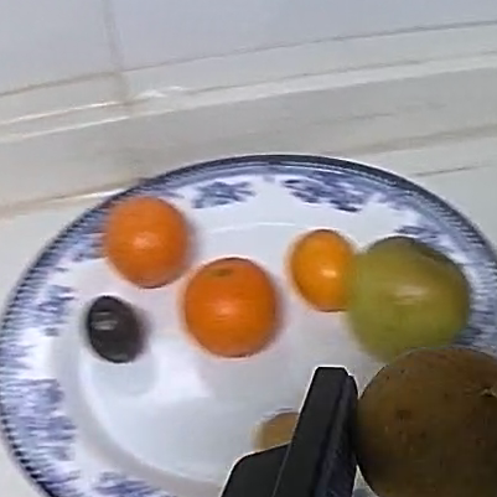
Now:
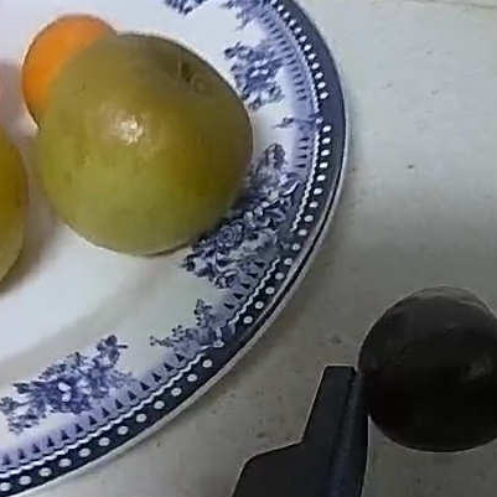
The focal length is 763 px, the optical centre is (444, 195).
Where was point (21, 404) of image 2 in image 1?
hidden
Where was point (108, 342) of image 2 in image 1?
hidden
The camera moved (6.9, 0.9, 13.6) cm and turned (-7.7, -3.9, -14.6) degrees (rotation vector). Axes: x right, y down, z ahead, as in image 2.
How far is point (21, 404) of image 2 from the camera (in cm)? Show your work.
In image 1: hidden, so can't triangulate
Depth ≈ 13.1 cm
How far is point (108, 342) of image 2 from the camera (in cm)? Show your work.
In image 1: hidden, so can't triangulate
Depth ≈ 14.6 cm
